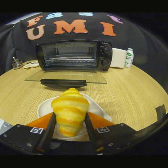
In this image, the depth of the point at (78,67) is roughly 15.0 inches.
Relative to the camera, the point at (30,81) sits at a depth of 9.8 inches.
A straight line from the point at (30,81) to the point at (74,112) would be 11.6 inches long.
